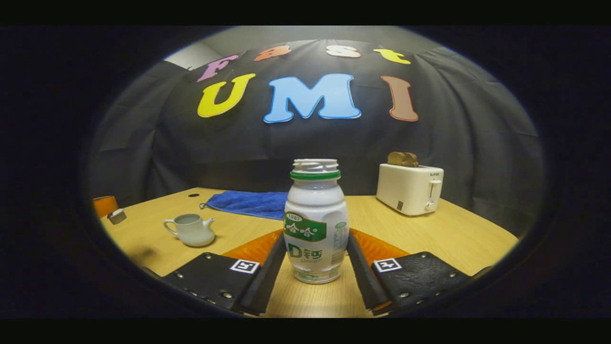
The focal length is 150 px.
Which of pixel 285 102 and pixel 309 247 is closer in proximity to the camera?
pixel 309 247

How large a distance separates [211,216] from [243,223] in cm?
12.0

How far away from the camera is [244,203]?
40.3 centimetres

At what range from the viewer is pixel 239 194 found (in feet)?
1.522

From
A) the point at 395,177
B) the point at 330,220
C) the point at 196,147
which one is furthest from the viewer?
the point at 196,147

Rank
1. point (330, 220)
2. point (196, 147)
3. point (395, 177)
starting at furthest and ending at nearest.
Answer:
point (196, 147)
point (395, 177)
point (330, 220)

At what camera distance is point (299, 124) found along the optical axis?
47.4cm

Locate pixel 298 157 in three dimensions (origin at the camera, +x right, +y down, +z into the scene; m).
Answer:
(-0.027, -0.107, 0.517)

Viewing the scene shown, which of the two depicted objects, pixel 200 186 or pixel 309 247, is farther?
pixel 200 186

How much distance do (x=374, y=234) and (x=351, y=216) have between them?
110 millimetres

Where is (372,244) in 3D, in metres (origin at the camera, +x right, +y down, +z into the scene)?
(0.057, 0.059, 0.103)

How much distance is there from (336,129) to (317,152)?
0.119 metres

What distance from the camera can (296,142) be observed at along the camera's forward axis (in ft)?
1.635

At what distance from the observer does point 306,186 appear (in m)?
0.109

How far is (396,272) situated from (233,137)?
64.4cm

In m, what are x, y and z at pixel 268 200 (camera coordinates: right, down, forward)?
(-0.112, 0.057, 0.423)

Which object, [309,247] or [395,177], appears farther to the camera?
[395,177]

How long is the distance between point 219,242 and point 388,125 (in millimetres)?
654

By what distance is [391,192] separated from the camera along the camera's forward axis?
0.391m

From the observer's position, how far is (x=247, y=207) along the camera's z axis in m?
0.398

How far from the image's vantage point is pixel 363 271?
7.2 centimetres

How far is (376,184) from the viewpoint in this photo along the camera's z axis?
520mm

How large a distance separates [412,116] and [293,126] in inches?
19.77
